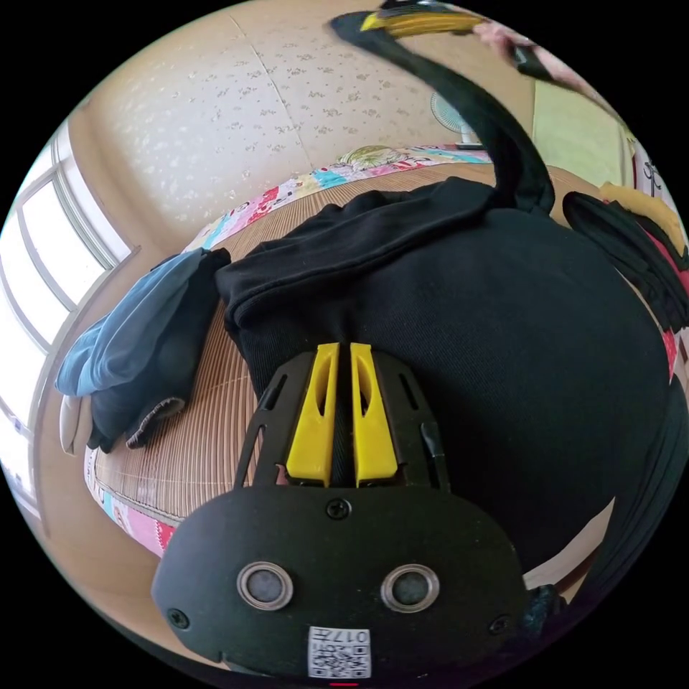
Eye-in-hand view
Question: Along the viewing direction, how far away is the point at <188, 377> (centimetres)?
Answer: Somewhere near 18.3 cm.

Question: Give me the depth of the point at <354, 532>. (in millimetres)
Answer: About 40 mm.

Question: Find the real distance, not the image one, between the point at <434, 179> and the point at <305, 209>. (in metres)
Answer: 0.367 m

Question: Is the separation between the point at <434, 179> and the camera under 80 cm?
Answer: yes

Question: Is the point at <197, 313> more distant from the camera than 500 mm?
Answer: no

